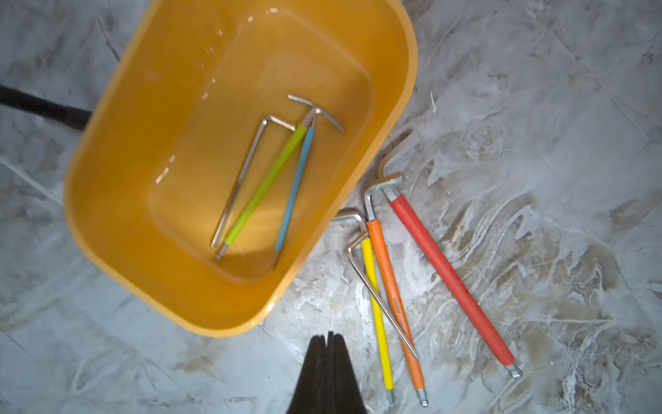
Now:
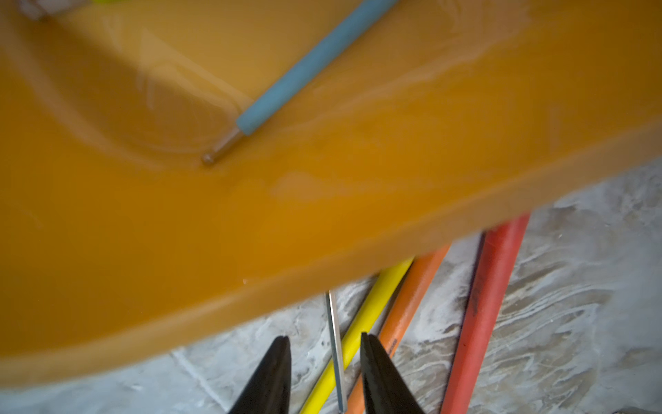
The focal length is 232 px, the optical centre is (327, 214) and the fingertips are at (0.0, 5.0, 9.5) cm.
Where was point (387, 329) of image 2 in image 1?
[388, 296]
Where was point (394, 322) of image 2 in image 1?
[390, 293]
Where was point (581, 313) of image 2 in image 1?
[522, 217]
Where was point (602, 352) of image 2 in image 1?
[582, 229]
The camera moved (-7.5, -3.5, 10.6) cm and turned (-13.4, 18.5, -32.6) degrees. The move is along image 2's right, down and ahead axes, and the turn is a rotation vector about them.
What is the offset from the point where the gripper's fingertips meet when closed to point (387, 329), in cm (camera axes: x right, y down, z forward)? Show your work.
In image 1: (388, 296)
Lens distortion: small
With the camera's turn undone = (388, 296) rotated by (13.4, -18.5, 32.6) degrees = (278, 239)
Parallax in x = 278 - 387 = -109 px
Pixels from centre = 278 - 327 = -49 px
Depth = (focal length * move right - pixels from centre * move ahead) / parallax = (232 * (-7.5) - (-49) * 10.6) / (-109) = (-1740 - (-519.4)) / (-109) = -1220.6 / (-109) = 11.2 cm
Right of the camera ~ 2.9 cm
Down from the camera ~ 5.2 cm
From the fingertips = (right, down, depth) - fingertips = (2.9, 5.2, 11.2) - (0.0, 5.0, 9.5) = (2.9, 0.2, 1.7) cm
Between the fingers? maybe
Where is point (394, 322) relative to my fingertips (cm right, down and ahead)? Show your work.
In image 1: (390, 293)
Lens distortion: small
With the camera's turn undone = (390, 293) rotated by (13.4, -18.5, 32.6) degrees = (282, 237)
Parallax in x = 282 - 394 = -112 px
Pixels from centre = 282 - 327 = -45 px
Depth = (focal length * move right - pixels from centre * move ahead) / parallax = (232 * (-7.5) - (-45) * 10.6) / (-112) = (-1740 - (-477)) / (-112) = -1263 / (-112) = 11.3 cm
Right of the camera ~ 3.3 cm
Down from the camera ~ 4.9 cm
From the fingertips = (right, down, depth) - fingertips = (3.3, 4.9, 11.3) - (0.0, 5.0, 9.5) = (3.3, -0.1, 1.8) cm
Between the fingers? no
